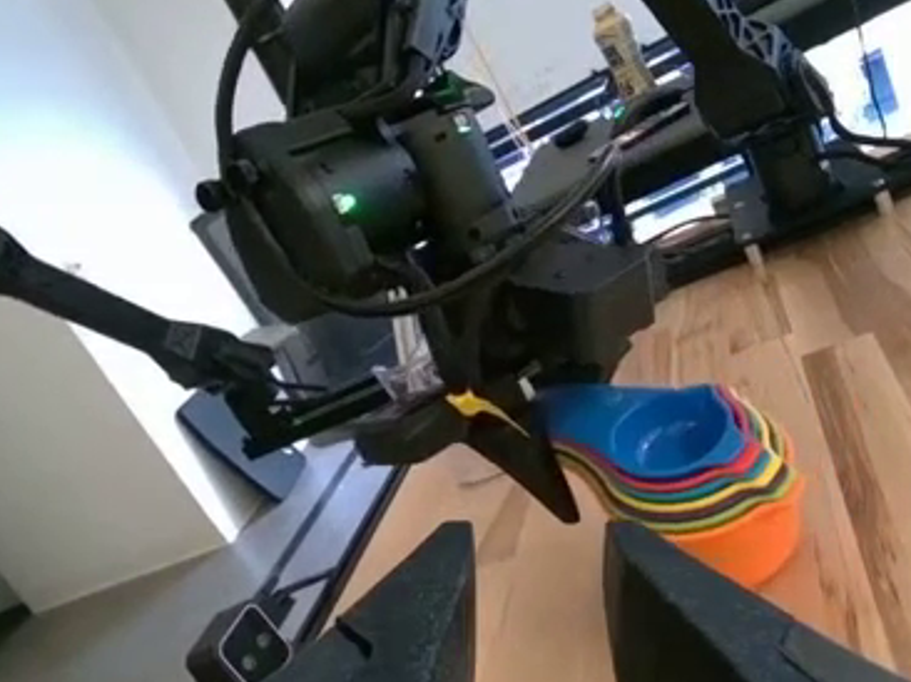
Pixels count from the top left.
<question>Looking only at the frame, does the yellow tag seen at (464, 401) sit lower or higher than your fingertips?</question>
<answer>higher</answer>
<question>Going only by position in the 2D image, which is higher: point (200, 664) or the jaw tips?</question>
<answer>the jaw tips</answer>
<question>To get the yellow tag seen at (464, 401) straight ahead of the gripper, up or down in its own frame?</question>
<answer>down</answer>
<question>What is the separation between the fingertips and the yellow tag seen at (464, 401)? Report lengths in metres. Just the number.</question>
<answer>0.248</answer>
